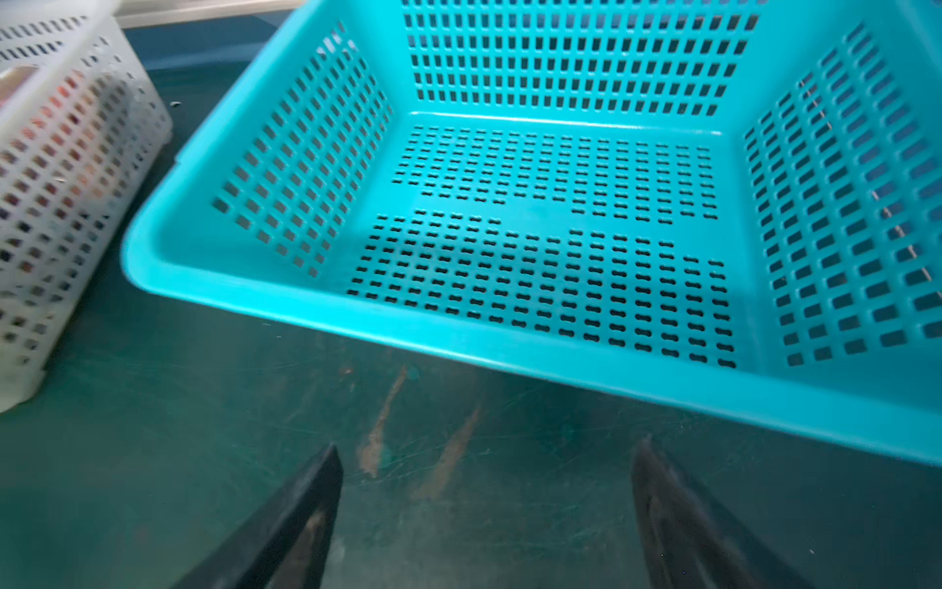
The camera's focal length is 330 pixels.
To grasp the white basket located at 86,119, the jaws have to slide left.
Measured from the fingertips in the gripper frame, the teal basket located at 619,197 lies 11.3 cm to the right, 2.6 cm up and 18.3 cm forward.
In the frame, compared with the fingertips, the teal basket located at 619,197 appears higher.
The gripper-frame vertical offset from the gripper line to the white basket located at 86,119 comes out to 7.4 cm up.
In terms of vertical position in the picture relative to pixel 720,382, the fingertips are further down.
